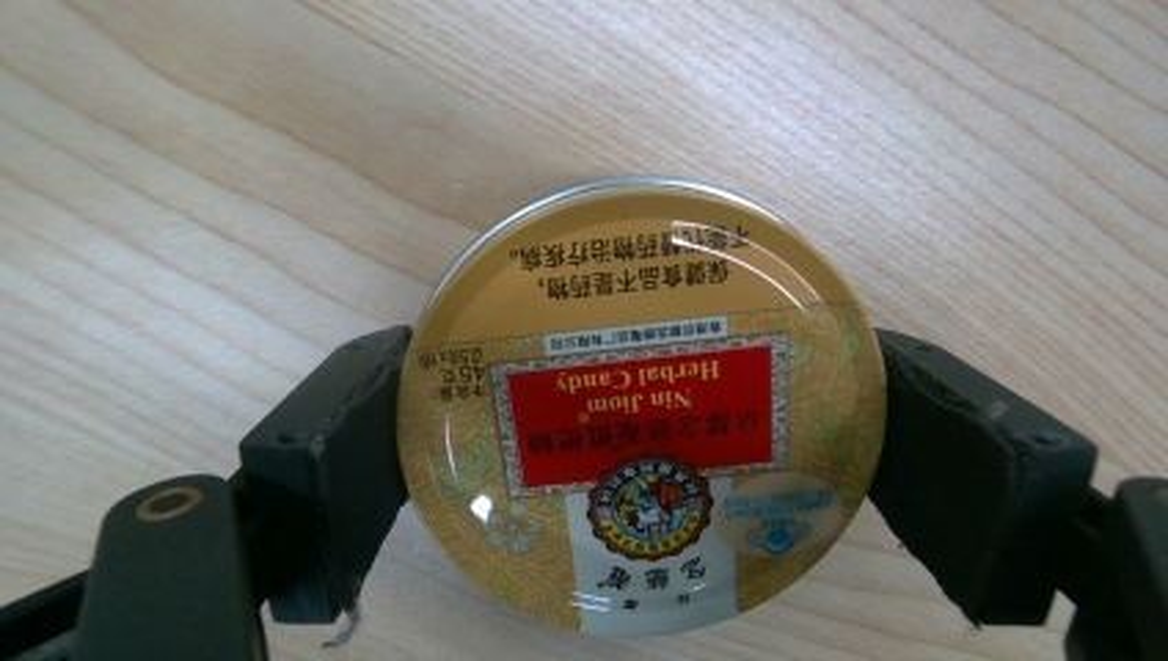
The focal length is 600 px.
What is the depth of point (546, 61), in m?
0.091
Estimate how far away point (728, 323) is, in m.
0.068
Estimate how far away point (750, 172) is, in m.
0.097
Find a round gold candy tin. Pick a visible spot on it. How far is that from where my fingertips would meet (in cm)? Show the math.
Where the fingertips would meet: pixel (630, 365), depth: about 11.2 cm
Round gold candy tin: pixel (643, 403), depth: about 7.1 cm
Ahead = object depth - fingertip depth = 7.1 - 11.2 = -4.1 cm
Right of the fingertips: about -0.2 cm
Down from the fingertips: about 0.2 cm
Total distance = sqrt(ahead^2 + right^2 + down^2) = sqrt((-4.1)^2 + (-0.2)^2 + 0.2^2) = 4.1 cm
